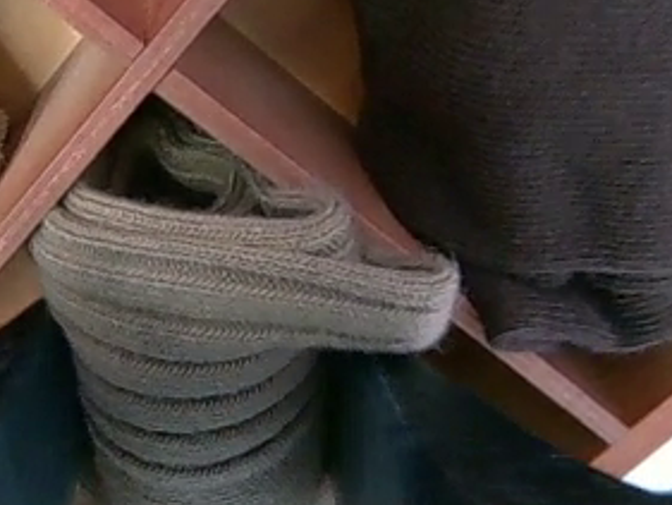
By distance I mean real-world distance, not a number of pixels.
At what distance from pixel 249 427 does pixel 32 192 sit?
0.130 feet

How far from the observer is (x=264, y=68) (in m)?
0.135

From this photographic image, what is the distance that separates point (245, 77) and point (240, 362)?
0.037m

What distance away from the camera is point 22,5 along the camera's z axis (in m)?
0.133

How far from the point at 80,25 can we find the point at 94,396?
4.8cm

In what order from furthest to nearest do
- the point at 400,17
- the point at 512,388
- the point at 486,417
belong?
the point at 512,388 > the point at 400,17 > the point at 486,417

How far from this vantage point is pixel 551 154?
0.112m

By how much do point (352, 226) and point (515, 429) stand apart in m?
0.029

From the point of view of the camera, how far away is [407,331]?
0.106 m

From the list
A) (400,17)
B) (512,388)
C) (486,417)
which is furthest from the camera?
(512,388)

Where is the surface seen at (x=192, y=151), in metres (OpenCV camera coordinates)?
(-0.019, -0.013, 0.121)

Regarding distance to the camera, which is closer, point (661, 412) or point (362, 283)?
point (362, 283)

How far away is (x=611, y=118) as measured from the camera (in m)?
0.110

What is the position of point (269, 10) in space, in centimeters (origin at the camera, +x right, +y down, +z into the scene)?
(-1.0, -3.7, 14.2)

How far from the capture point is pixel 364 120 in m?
0.135

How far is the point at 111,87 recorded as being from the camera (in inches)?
3.93

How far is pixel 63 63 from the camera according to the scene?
0.137 metres

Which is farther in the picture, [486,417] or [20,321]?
[20,321]

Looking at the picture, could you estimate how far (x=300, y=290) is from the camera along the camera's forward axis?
0.339ft

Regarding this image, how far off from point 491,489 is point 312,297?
3.7 cm

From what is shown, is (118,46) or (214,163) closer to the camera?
(118,46)

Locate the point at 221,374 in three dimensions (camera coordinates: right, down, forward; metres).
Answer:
(-0.014, 0.014, 0.112)
